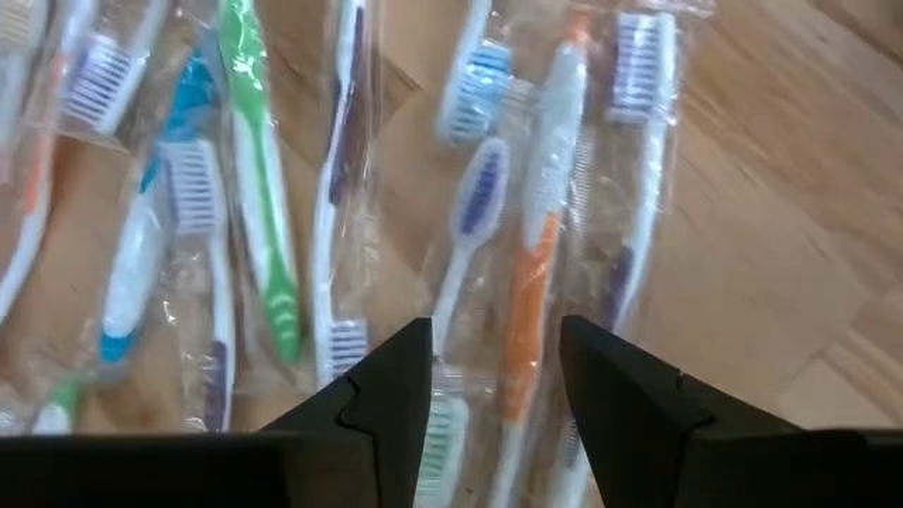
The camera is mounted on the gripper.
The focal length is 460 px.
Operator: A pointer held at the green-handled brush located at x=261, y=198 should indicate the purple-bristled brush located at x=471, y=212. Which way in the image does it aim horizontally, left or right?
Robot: right
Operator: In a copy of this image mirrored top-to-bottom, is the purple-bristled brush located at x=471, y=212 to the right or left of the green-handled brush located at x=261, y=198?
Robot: right
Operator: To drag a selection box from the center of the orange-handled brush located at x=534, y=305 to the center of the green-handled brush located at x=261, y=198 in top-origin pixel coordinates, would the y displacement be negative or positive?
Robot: negative
